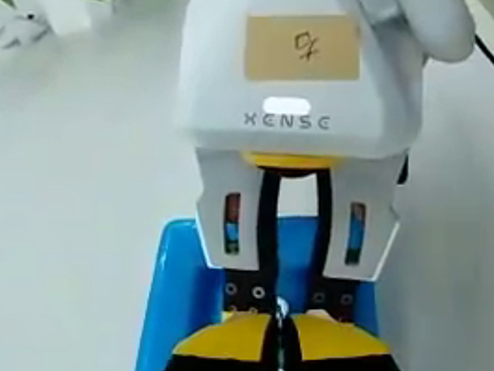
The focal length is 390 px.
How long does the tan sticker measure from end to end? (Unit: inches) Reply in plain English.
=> Probably 1 inch.
